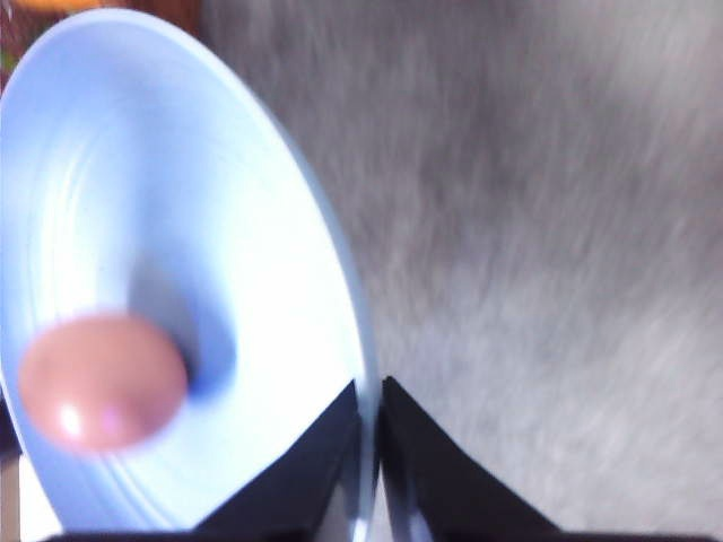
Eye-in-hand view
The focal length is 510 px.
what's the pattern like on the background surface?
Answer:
mottled, with blurry lighter and darker patches
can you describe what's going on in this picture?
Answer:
a smooth brown egg-shaped object sits inside a shiny white dish on the left, with a mottled grey surface behind it. dark gripper fingers reach in from the bottom, right at the dish's rim. part of something colourful, with orange and red on it, shows in the top left corner.
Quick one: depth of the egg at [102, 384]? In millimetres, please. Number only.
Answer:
160
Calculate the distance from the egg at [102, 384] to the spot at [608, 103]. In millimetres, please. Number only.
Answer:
180
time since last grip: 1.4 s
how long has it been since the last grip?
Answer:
1.4 s
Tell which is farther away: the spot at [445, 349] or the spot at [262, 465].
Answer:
spot at [445, 349]
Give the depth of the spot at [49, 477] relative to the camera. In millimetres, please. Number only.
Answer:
194
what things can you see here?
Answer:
a white dish, a brown egg-shaped object in it, black gripper fingers, a grey surface and a bit of something orange and red in the corner.
